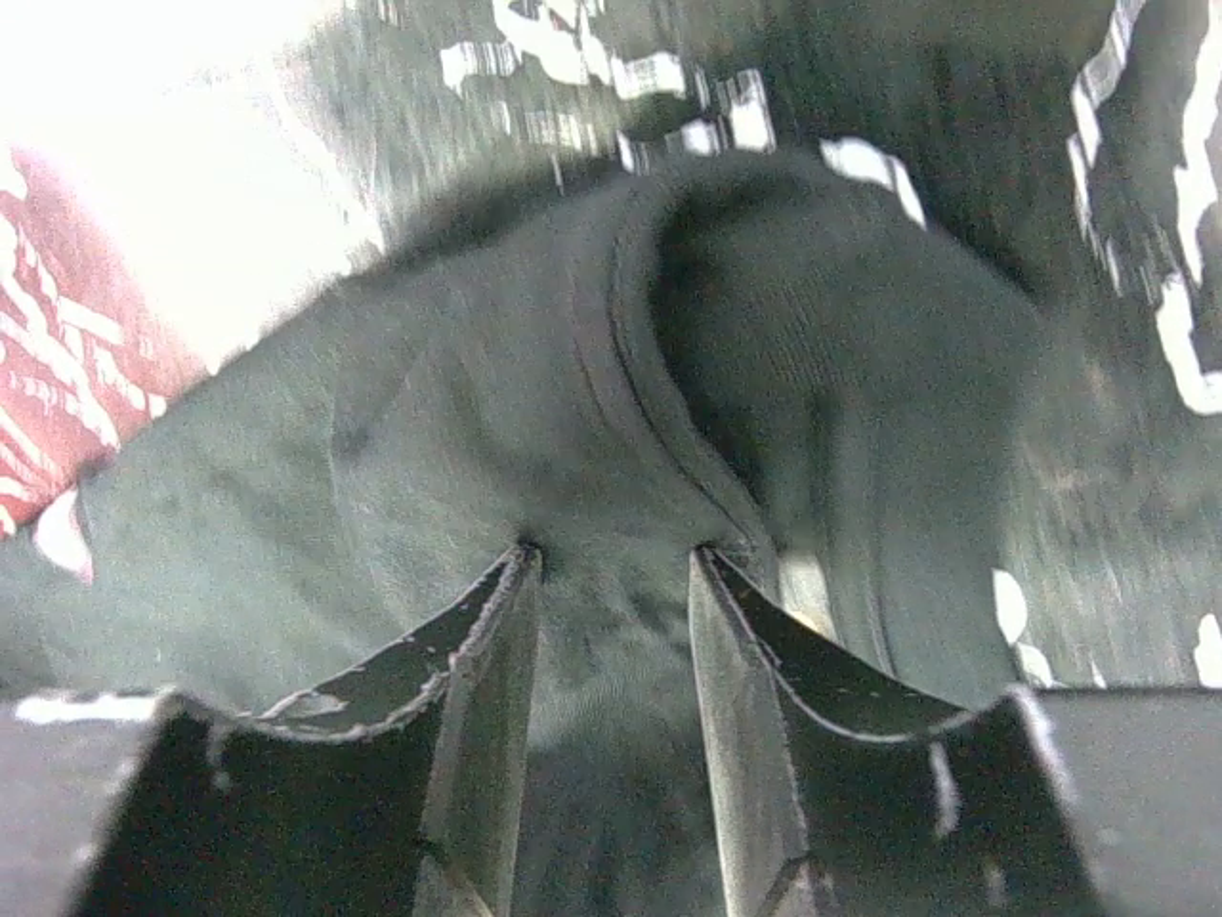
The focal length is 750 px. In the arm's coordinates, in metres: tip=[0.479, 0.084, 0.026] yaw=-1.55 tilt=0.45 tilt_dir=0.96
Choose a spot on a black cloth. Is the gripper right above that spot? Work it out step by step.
Black cloth: at (604, 383)
Going straight down, the gripper lands at: (616, 553)
Offset right in the picture ≈ -0.003 m
Offset up in the picture ≈ 0.036 m
Picture right, in the arm's axes = (cos(yaw), sin(yaw)) = (cos(-1.55), sin(-1.55)) = (0.021, -1.000)
Picture up, in the arm's axes = (-sin(yaw), cos(yaw)) = (1.000, 0.021)
Move = offset right × picture right + offset up × picture up = -0.003 × (0.021, -1.000) + 0.036 × (1.000, 0.021) = (0.036, 0.004) m
Target = tip + move = (0.479, 0.084) + (0.036, 0.004) = (0.515, 0.088) m
Distance to move = √(0.036² + 0.004²) = 0.036 m
Lined up (within 0.02 m)? 0.036 ≥ 0.02, so no
